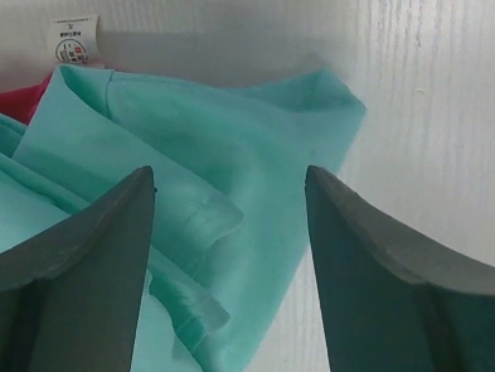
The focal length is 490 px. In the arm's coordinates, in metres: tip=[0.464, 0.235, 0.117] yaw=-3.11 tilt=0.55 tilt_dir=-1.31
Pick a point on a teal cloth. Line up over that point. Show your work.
Teal cloth: at (229, 151)
Spot straight below the gripper: (246, 122)
Offset right in the picture ≈ -0.006 m
Offset up in the picture ≈ -0.013 m
Picture right, in the arm's axes = (cos(yaw), sin(yaw)) = (cos(-3.11), sin(-3.11)) = (-1.000, -0.032)
Picture up, in the arm's axes = (-sin(yaw), cos(yaw)) = (0.032, -1.000)
Move = offset right × picture right + offset up × picture up = -0.006 × (-1.000, -0.032) + (-0.013) × (0.032, -1.000) = (0.006, 0.013) m
Goal = tip + move = (0.464, 0.235) + (0.006, 0.013) = (0.470, 0.248) m
Distance to move = √(0.006² + 0.013²) = 0.014 m
Already lined up (within 0.02 m)? 0.014 < 0.02, so yes
